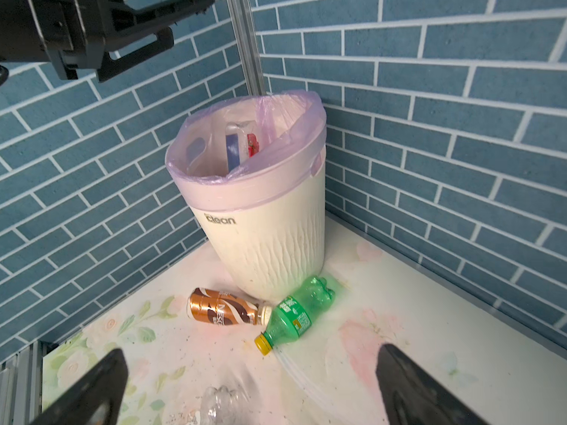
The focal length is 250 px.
With the camera's rightward direction counted as positive, is the sideways correction the gripper needs to line up with the brown bottle @ (218, 308) negative or positive?

negative

After mirroring the image top-to-bottom, on which side of the gripper, right or left, would the green bottle @ (301, 308) sit?

right

Turning the photo 90 degrees so its left edge becomes the bottom, would the green bottle @ (301, 308) be below or above the gripper?

above

